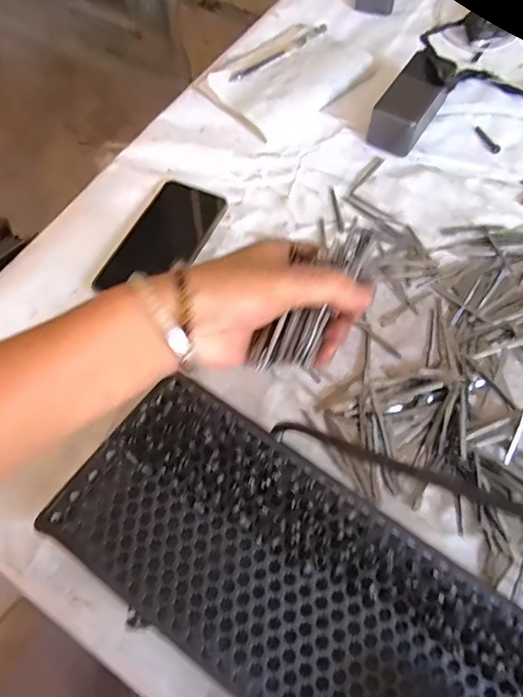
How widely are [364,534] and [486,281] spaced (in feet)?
1.016

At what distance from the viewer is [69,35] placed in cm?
168.6

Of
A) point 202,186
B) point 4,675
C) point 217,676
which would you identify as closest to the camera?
point 217,676

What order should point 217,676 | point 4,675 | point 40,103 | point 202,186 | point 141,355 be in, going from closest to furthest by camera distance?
1. point 141,355
2. point 217,676
3. point 4,675
4. point 202,186
5. point 40,103

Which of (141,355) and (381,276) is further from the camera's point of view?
(381,276)

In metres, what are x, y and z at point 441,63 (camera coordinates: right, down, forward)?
(0.213, -0.336, 0.608)

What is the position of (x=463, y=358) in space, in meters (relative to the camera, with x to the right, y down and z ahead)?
(0.187, 0.009, 0.476)

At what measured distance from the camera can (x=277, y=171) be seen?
594 mm

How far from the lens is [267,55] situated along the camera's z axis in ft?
2.245

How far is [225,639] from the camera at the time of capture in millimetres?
308

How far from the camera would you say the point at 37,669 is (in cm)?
39.6

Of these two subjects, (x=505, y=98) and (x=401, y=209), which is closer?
(x=401, y=209)

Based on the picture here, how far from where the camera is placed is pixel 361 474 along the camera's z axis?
1.385 feet

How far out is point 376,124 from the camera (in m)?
0.590

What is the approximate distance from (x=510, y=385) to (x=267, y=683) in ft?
1.052

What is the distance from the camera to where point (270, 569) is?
32.7 cm

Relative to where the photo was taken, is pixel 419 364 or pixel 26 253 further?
pixel 26 253

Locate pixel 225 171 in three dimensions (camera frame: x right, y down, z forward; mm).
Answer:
(-41, -202, 588)

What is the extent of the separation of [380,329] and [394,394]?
72 millimetres

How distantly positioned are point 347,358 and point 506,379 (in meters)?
0.145

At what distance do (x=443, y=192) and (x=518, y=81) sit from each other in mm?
219

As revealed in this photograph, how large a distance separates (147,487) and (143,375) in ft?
0.369

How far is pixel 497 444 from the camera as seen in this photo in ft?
1.424
